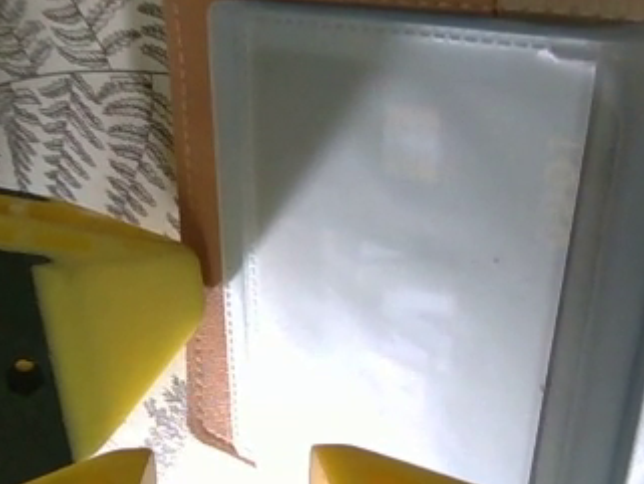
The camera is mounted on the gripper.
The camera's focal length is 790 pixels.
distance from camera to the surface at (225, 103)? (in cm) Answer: Around 13.1 centimetres
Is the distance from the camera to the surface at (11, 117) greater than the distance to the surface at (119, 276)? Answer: Yes
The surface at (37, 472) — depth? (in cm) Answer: Around 12.6 centimetres
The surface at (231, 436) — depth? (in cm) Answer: Around 16.8 centimetres
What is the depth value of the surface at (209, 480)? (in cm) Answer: Around 19.6 centimetres
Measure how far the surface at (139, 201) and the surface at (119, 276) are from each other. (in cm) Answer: Around 4.1 centimetres
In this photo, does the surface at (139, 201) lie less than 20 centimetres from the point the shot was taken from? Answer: Yes
